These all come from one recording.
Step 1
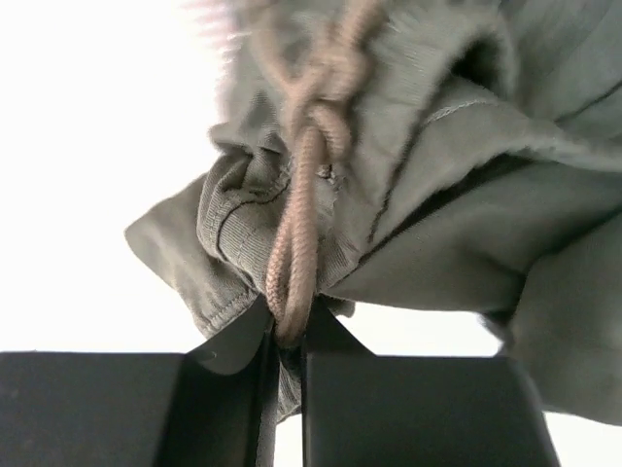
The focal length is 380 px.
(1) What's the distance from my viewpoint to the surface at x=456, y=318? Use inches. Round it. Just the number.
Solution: 10
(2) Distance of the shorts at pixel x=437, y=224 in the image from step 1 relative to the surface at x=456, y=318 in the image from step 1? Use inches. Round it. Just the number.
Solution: 5
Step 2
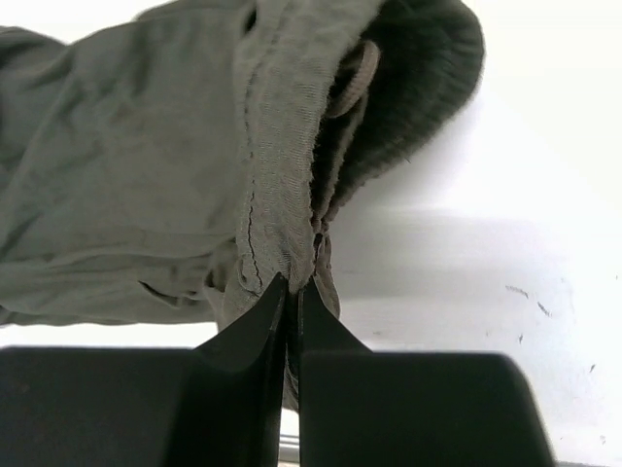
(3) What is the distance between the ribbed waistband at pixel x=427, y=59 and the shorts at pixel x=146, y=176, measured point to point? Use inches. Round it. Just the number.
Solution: 8
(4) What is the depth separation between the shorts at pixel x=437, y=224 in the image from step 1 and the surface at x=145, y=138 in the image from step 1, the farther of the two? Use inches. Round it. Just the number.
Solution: 7
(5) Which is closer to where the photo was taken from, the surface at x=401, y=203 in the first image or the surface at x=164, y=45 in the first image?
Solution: surface at x=401, y=203 in the first image
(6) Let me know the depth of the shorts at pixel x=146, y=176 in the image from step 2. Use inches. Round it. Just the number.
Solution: 11
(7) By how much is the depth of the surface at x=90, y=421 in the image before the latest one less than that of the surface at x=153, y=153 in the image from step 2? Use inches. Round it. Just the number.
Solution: 10
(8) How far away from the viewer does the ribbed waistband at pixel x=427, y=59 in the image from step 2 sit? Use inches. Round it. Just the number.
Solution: 8
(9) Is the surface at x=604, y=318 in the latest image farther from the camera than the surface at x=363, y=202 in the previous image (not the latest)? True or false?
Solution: True.
